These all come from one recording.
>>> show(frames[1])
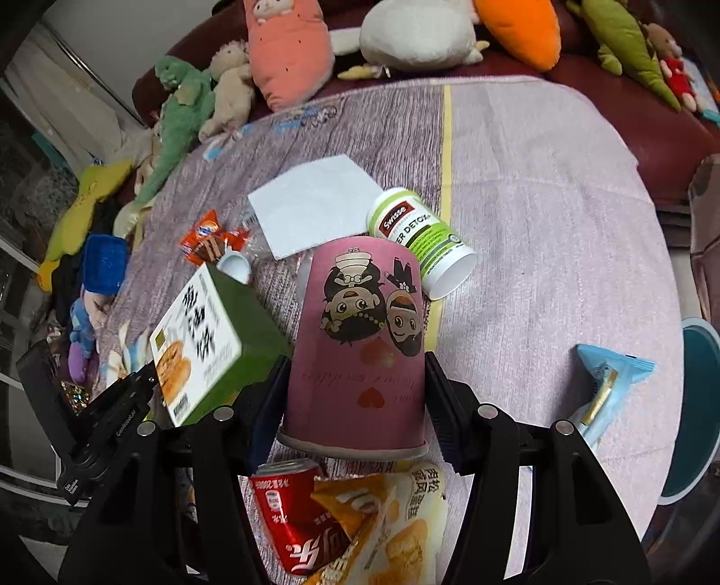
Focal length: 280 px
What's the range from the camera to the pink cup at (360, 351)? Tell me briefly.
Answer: It's roughly 9.3 cm from the lens.
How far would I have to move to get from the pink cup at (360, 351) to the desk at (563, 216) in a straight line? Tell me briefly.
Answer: Roughly 23.2 cm in a straight line.
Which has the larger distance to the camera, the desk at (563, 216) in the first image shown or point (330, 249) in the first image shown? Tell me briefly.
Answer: the desk at (563, 216) in the first image shown
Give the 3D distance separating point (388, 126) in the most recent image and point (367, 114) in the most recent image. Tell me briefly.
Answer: Straight line: 5.4 cm.
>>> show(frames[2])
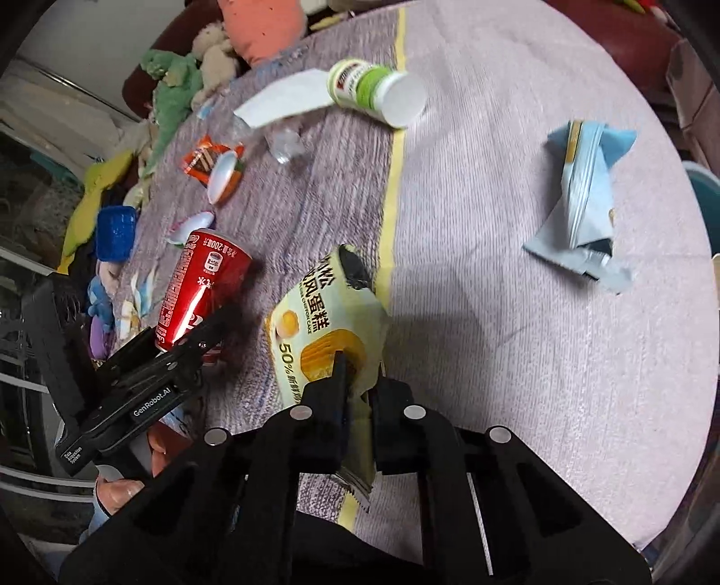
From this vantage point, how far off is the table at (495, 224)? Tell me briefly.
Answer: I'd say 14.8 cm.
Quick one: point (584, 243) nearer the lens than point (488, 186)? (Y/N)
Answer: Y
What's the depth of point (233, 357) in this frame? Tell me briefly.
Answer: Its depth is about 21.4 cm.
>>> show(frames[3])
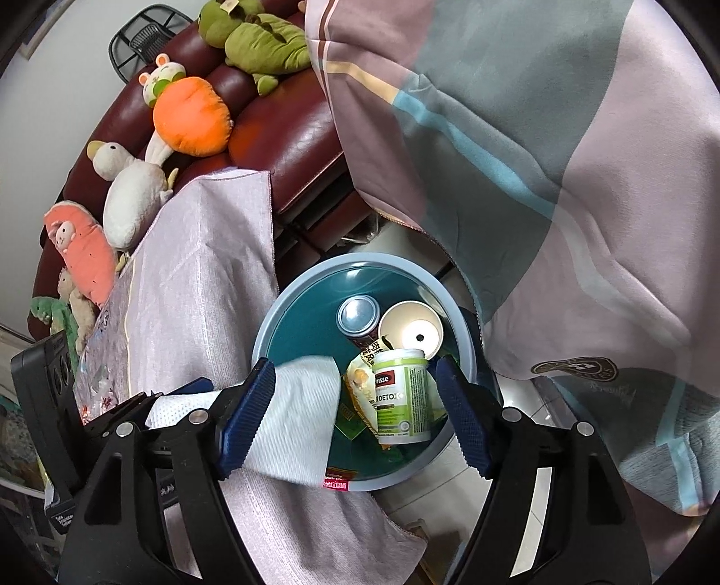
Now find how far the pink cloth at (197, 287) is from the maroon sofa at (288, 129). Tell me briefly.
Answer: About 39.5 cm apart.
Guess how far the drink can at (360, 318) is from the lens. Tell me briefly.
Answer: Looks like 31.4 cm.
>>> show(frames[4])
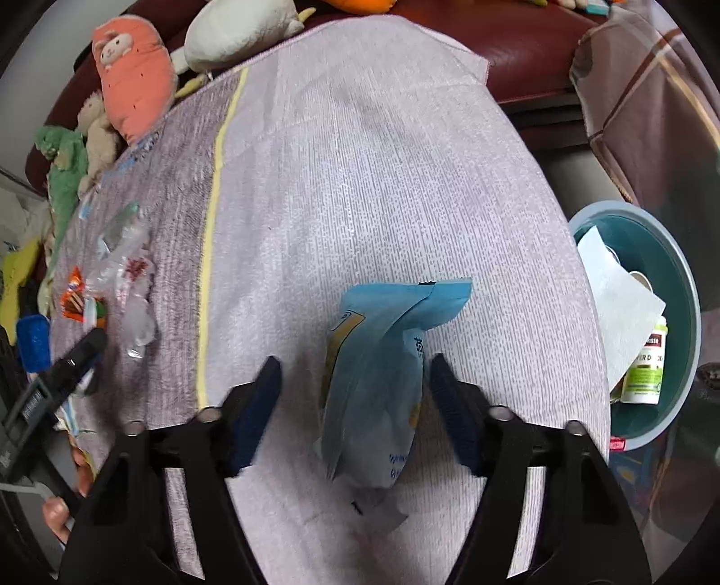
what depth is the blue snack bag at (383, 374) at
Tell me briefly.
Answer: Close to 10.6 cm.
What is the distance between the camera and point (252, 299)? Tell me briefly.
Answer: The camera is 17.4 cm from point (252, 299).
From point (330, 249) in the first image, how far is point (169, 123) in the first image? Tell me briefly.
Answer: Straight line: 97.1 cm.
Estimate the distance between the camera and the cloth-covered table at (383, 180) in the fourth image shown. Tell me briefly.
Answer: Estimated at 16.9 cm.
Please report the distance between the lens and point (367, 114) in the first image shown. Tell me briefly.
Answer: Its depth is about 35.2 cm.
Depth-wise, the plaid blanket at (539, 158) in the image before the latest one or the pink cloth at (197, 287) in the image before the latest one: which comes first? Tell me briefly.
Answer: The plaid blanket sits closer.
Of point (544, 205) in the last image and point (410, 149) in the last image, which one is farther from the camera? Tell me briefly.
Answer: Point (410, 149) in the last image sits farther back.
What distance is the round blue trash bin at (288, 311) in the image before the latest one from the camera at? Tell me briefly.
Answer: 31.0 cm, roughly.
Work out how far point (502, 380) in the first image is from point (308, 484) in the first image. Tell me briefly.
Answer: I'd say 15.5 cm.
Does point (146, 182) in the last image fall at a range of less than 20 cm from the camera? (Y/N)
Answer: N
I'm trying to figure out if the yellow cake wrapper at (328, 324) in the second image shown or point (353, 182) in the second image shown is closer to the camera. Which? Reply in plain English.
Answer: The yellow cake wrapper at (328, 324) in the second image shown, I think.
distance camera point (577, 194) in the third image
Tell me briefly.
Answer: Around 7.7 cm.
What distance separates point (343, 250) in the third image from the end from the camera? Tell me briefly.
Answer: Around 14.6 cm.
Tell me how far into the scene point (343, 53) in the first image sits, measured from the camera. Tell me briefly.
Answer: The depth is 57.6 cm.
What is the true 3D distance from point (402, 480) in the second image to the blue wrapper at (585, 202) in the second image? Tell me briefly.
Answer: Just about 17.6 cm.
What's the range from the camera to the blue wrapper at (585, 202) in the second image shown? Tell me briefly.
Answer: Looks like 9.1 cm.
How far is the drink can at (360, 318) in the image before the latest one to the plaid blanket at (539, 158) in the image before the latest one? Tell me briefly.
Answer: Best guess: 25.2 cm.
